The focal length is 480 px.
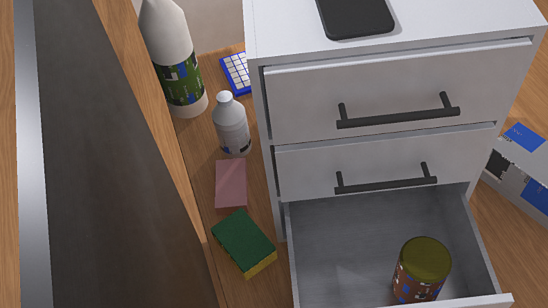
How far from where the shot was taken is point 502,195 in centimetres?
87.7

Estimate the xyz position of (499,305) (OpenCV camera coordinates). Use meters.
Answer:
(0.302, 0.203, 0.633)

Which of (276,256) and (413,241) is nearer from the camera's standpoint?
(413,241)

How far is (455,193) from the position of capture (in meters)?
0.775

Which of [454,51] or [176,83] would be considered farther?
[176,83]

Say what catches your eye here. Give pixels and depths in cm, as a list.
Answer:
- sponge (244, 243): 82.1 cm
- bottle (231, 126): 90.4 cm
- box (231, 186): 90.9 cm

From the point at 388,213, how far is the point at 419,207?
5.7cm

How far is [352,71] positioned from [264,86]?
0.190 meters

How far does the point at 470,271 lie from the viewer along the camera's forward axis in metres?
0.744

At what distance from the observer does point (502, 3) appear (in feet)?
1.771

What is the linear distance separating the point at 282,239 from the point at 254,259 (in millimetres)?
73

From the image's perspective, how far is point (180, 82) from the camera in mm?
977

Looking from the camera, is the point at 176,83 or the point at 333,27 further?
the point at 176,83

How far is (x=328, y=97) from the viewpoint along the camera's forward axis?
0.556 metres

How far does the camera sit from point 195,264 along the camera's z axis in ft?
4.427

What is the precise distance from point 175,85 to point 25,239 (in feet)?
2.226

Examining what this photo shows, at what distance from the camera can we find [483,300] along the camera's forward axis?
628mm

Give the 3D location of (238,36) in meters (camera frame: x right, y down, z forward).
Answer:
(-0.109, -0.366, 1.498)
